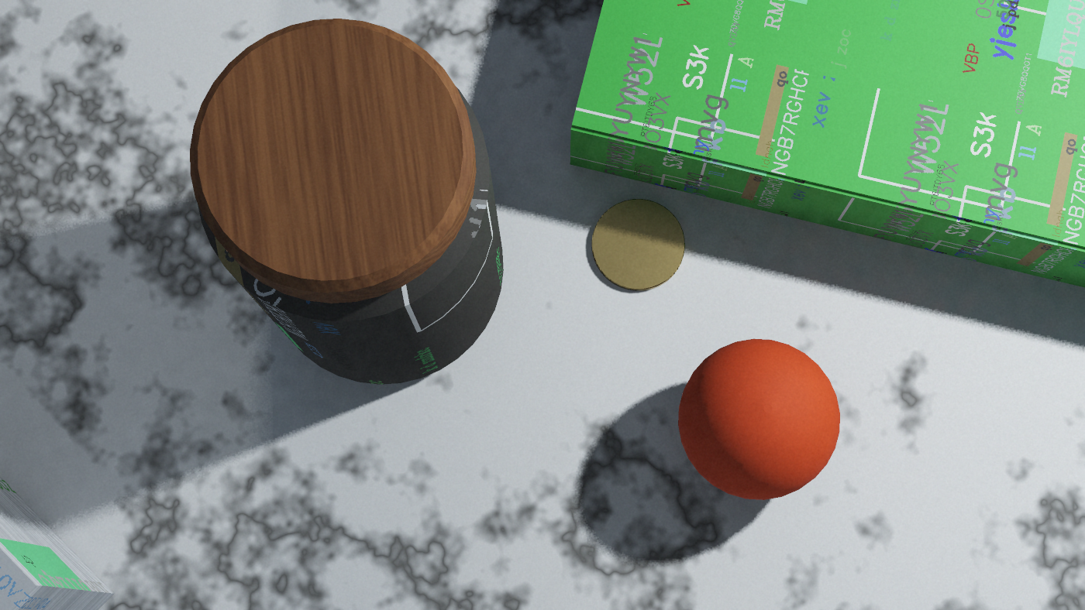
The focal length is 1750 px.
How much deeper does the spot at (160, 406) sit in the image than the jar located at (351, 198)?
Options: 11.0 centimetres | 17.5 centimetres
11.0 centimetres
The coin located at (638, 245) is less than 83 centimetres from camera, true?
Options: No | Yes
Yes
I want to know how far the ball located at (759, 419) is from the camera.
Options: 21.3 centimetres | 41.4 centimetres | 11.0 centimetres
41.4 centimetres
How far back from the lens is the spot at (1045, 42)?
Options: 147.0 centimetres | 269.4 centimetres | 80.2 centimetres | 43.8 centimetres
43.8 centimetres
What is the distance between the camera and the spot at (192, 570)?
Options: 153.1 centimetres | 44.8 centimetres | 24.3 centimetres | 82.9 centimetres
44.8 centimetres
